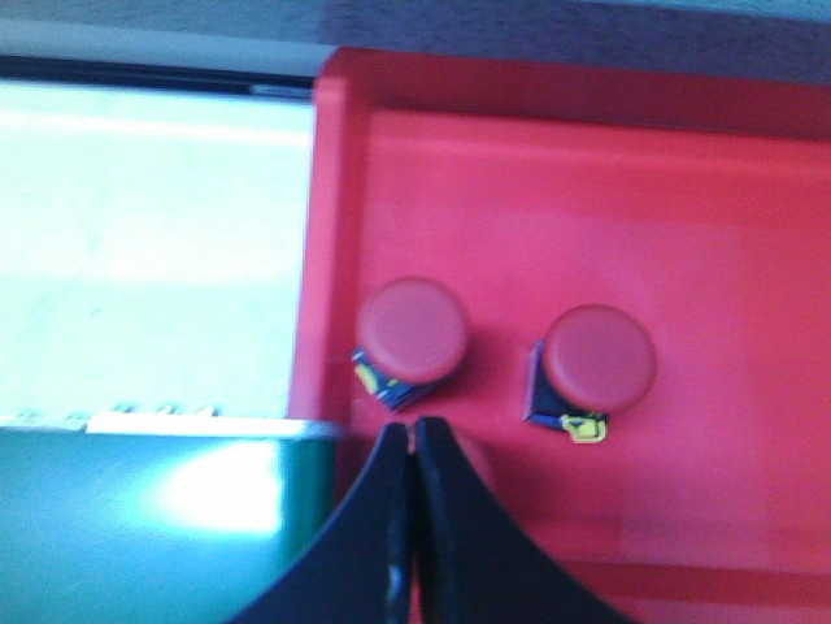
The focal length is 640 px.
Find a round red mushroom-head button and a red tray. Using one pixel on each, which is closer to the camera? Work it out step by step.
Round red mushroom-head button: pixel (599, 351), depth ~ 21.9 cm
Red tray: pixel (547, 189), depth ~ 32.1 cm
Compare the depths: 21.9 < 32.1
Closer to the camera: round red mushroom-head button
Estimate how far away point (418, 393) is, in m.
0.265
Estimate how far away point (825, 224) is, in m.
0.325
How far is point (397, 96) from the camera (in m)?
0.319
